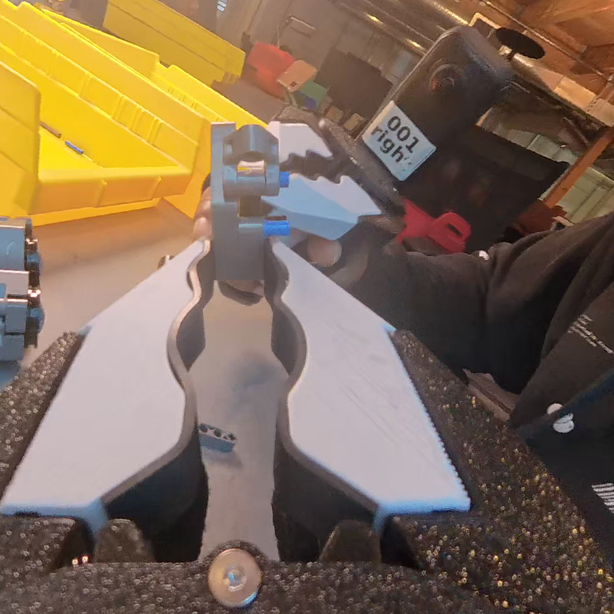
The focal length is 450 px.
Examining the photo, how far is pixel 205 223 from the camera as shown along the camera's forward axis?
0.299m

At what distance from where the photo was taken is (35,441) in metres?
0.067

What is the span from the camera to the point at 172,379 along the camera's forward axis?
82mm

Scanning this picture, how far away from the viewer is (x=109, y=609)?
0.157ft

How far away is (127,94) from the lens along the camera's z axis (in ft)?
1.417

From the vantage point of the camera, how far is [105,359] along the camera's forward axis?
3.31 inches

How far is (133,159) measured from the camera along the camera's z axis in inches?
17.39

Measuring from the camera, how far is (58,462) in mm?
65
